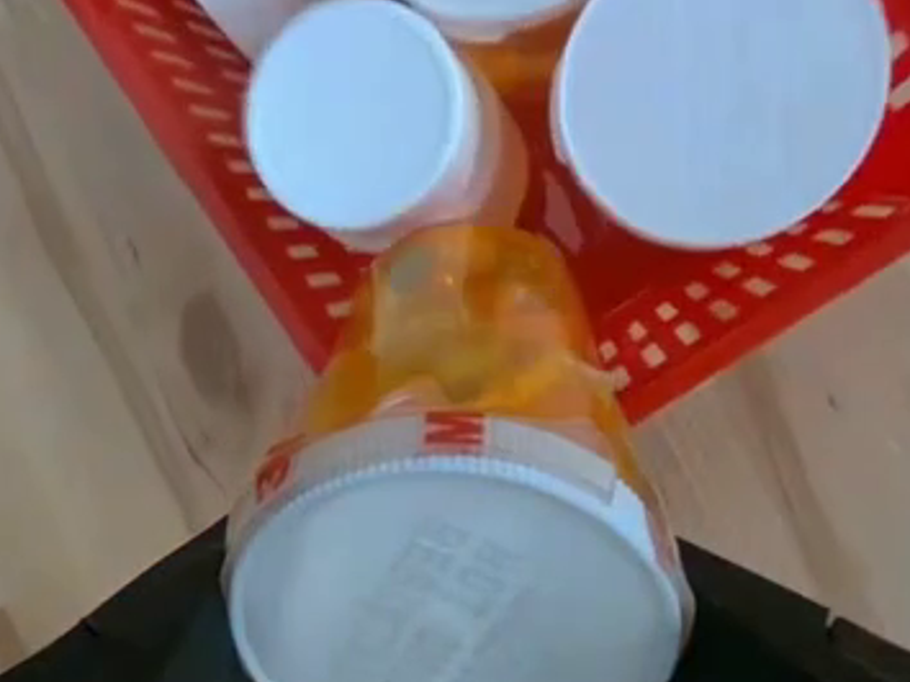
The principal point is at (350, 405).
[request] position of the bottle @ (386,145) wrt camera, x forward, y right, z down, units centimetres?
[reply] (13.1, 0.4, -4.1)
